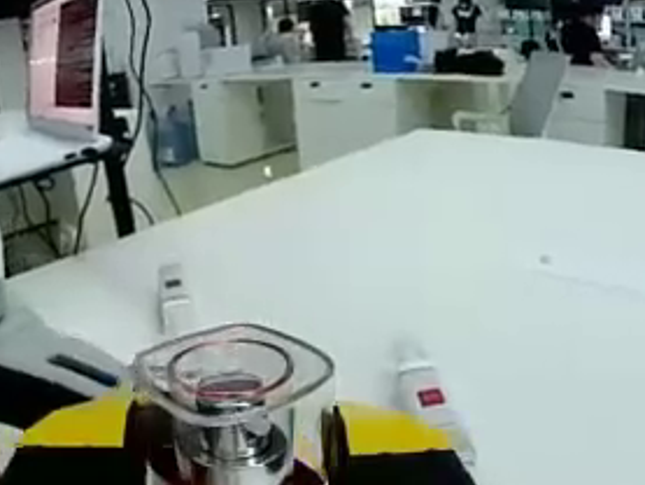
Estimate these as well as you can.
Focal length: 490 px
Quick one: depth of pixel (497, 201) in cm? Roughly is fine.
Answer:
67
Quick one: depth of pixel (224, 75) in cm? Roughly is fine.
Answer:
344
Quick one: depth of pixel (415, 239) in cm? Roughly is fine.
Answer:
57
